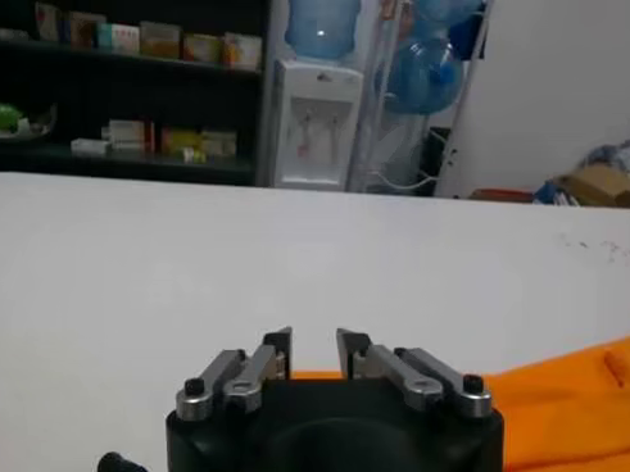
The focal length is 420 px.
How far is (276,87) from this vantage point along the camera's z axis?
5.283ft

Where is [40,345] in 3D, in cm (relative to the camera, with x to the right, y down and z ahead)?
(-21.0, 8.4, 31.1)

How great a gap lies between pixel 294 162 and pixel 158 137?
60.9cm

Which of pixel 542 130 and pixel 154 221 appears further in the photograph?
pixel 542 130

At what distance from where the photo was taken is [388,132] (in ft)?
6.619

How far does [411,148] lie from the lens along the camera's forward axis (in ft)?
6.795

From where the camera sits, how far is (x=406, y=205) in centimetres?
67.5

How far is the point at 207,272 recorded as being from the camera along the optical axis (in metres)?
0.431

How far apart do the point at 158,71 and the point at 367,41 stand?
0.880m

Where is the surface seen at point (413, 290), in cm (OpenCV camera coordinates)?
(10.5, 5.8, 45.7)

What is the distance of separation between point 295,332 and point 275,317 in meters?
0.026

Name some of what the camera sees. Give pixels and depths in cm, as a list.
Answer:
- orange cloth [604, 399]: 34.5 cm

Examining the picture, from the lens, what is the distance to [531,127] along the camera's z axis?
215.1 cm

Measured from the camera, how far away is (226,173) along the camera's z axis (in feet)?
5.477

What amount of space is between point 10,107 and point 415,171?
1.713 m

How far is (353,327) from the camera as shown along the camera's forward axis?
38.6 centimetres

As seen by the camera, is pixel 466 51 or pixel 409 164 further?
pixel 409 164

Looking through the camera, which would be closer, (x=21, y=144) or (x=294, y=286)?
(x=294, y=286)
